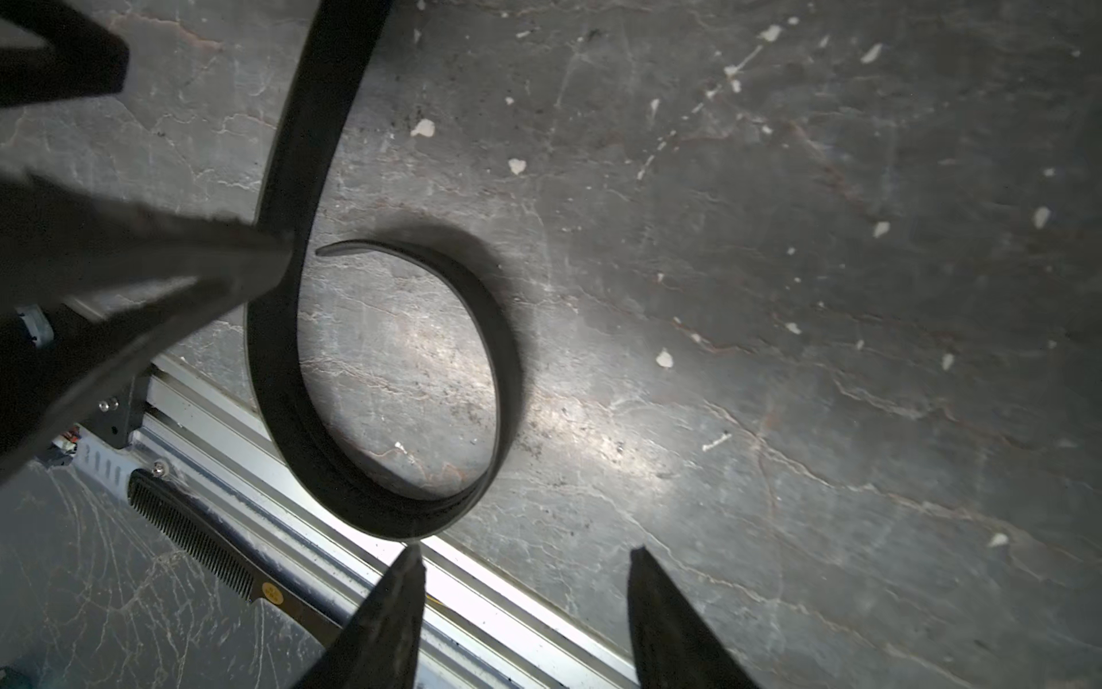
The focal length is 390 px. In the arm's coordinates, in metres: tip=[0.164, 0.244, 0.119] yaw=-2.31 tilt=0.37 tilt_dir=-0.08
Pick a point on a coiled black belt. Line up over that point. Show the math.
Coiled black belt: pixel (346, 27)
Going straight down, the gripper lands at: (585, 411)
Gap right in the picture ≈ -0.113 m
Gap up in the picture ≈ 0.172 m
Picture right, in the arm's axes = (cos(yaw), sin(yaw)) = (cos(-2.31), sin(-2.31)) = (-0.674, -0.739)
Picture up, in the arm's axes = (-sin(yaw), cos(yaw)) = (0.739, -0.674)
Move = gap right × picture right + gap up × picture up = -0.113 × (-0.674, -0.739) + 0.172 × (0.739, -0.674) = (0.203, -0.032) m
New position = tip + move = (0.164, 0.244) + (0.203, -0.032) = (0.367, 0.212) m
Length of the move = √(0.203² + (-0.032)²) = 0.206 m
Lined up before the move (within 0.02 m)? 0.206 ≥ 0.02, so no
